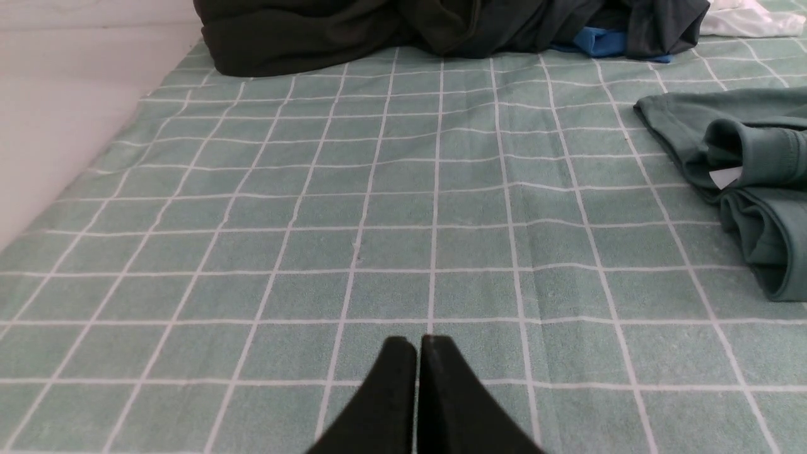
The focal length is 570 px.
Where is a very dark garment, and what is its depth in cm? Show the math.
Position in the image: (302, 31)
Opposite edges: (203, 38), (698, 38)
Apparent size = 698 - 203 = 495 px
Real size ~ 47.4 cm
Distance from the camera = focal length * real size / apparent size = 570 * 47.4 / 495 = 54.6 cm
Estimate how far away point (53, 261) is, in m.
0.37
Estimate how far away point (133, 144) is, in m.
0.48
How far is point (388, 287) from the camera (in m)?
0.32
